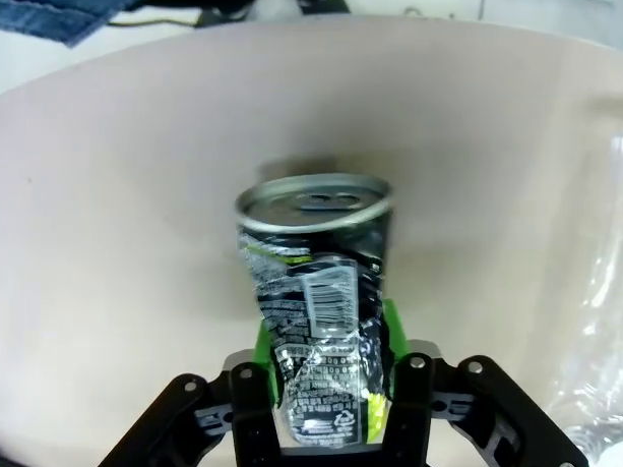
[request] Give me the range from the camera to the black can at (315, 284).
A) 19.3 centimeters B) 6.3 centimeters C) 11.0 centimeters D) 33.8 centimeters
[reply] C
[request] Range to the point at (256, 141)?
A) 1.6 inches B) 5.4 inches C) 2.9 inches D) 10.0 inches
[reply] B
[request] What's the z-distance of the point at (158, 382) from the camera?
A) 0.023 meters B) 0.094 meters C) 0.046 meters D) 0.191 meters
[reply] D
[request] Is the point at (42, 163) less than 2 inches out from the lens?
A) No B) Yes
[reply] A
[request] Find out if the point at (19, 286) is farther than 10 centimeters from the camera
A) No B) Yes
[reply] B
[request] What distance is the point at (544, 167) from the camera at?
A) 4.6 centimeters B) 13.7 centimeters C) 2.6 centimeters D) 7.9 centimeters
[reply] B
